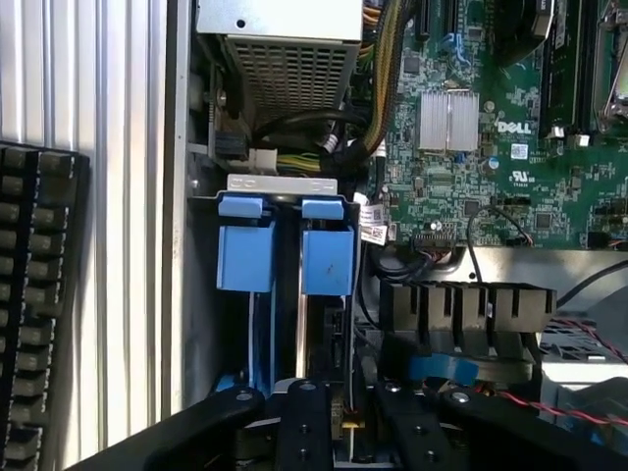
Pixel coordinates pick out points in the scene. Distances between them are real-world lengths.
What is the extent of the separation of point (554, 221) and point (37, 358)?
0.406 metres

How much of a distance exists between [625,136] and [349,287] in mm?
289

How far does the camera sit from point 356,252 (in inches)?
6.54

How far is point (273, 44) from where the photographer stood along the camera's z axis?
148 mm

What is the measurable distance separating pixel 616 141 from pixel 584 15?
99mm

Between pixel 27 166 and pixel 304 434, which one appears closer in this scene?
pixel 304 434

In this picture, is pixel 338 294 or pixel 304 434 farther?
pixel 338 294

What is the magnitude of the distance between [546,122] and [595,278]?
121 mm

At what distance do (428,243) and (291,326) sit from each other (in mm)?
145

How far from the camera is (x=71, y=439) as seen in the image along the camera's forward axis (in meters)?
0.318

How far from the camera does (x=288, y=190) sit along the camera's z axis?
157 mm

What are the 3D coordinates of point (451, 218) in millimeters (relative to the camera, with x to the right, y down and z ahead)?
(108, -17, 299)

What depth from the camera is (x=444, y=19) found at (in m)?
0.292

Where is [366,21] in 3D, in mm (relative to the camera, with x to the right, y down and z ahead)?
(36, -147, 257)

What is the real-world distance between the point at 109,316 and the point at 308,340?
22.3cm

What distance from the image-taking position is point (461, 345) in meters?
0.224

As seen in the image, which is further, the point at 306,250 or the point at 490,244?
the point at 490,244

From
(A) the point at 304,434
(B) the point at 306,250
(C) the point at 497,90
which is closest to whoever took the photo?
(A) the point at 304,434

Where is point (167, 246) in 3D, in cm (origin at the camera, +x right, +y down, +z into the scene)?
(-5.5, 0.3, 14.4)

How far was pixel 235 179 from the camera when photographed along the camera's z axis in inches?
6.14

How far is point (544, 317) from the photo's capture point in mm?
227

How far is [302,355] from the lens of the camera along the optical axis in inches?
6.63

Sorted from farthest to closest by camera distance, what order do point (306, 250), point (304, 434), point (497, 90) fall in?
point (497, 90)
point (306, 250)
point (304, 434)
